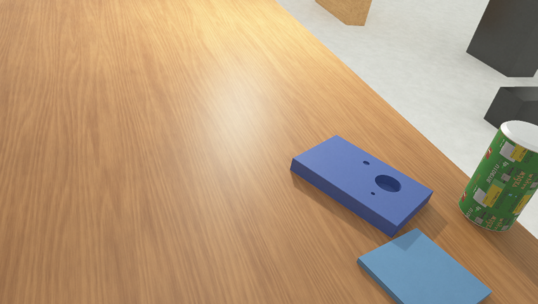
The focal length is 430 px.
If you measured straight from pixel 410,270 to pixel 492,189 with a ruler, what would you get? 14.8 cm
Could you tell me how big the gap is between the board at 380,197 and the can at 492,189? 3.8 cm
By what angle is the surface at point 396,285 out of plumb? 90 degrees
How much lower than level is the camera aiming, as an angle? 34 degrees
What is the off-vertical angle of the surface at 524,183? 0 degrees
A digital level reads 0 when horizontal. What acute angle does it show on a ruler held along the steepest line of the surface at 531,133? 0 degrees
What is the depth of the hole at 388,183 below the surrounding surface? 1.4 cm
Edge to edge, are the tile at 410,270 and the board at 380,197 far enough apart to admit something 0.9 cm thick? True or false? false
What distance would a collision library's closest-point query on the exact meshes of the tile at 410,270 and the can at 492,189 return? 8.1 cm
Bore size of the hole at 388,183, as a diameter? 3.3 cm
